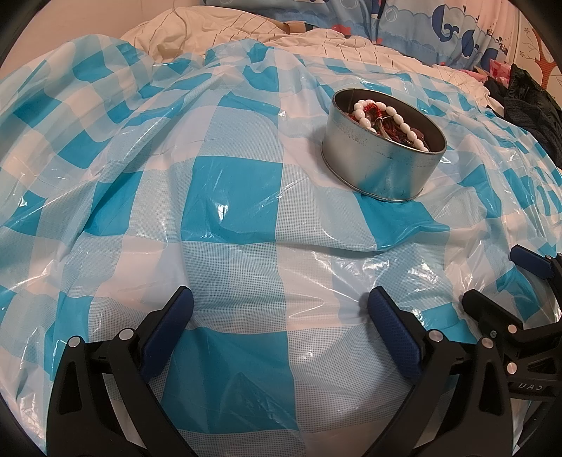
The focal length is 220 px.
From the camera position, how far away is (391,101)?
6.23 inches

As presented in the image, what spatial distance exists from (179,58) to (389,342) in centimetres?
56.1

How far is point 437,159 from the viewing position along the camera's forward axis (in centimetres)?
11.5

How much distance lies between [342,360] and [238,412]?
55mm

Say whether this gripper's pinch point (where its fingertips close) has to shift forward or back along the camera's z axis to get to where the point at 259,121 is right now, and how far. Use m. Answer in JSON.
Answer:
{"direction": "forward", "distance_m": 0.019}

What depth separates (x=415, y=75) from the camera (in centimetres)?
33.4

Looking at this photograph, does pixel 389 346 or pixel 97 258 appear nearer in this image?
pixel 389 346

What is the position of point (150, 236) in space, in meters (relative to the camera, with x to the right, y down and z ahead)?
(-0.083, 0.004, 0.122)

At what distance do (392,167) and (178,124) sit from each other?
0.16 m

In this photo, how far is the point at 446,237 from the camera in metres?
0.11

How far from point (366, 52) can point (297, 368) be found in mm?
783

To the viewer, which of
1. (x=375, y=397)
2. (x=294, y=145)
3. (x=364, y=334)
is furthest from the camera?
(x=294, y=145)

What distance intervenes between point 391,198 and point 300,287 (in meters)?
0.10

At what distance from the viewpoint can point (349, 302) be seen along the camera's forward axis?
10.9 centimetres

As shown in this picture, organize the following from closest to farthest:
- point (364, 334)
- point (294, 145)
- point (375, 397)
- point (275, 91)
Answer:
1. point (375, 397)
2. point (364, 334)
3. point (294, 145)
4. point (275, 91)

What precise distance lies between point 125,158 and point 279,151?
110mm

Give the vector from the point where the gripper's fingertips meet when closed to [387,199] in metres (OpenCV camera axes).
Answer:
(0.079, -0.057, 0.013)

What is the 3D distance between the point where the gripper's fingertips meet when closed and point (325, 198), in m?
0.06

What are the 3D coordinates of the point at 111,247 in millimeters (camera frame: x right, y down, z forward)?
(-112, 12, 113)

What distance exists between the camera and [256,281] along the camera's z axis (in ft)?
0.36

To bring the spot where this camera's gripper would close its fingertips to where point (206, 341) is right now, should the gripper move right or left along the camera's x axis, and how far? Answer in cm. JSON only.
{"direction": "left", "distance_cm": 3.5}

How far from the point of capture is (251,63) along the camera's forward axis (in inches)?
10.82

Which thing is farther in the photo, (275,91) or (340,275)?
(275,91)

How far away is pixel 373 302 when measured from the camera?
10.0 cm

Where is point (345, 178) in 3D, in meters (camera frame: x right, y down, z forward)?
(0.049, -0.038, 0.152)

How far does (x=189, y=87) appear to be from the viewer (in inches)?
7.99

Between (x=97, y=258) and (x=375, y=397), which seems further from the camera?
(x=97, y=258)
